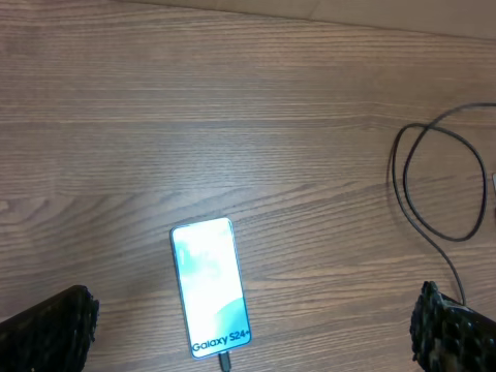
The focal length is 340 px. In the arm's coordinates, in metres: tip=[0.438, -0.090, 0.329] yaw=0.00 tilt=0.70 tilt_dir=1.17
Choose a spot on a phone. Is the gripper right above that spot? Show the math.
Phone: at (202, 241)
Where the gripper would land: (171, 258)
Offset right in the picture ≈ 0.036 m
Offset up in the picture ≈ 0.021 m
Picture right, in the arm's axes = (cos(yaw), sin(yaw)) = (cos(0.00), sin(0.00)) = (1.000, 0.000)
Picture up, in the arm's axes = (-sin(yaw), cos(yaw)) = (0.000, 1.000)
Move = offset right × picture right + offset up × picture up = 0.036 × (1.000, 0.000) + 0.021 × (0.000, 1.000) = (0.036, 0.021) m
Goal = tip + move = (0.438, -0.090) + (0.036, 0.021) = (0.474, -0.069) m
Length of the move = √(0.036² + 0.021²) = 0.042 m
Lined up (within 0.02 m)? 0.042 ≥ 0.02, so no
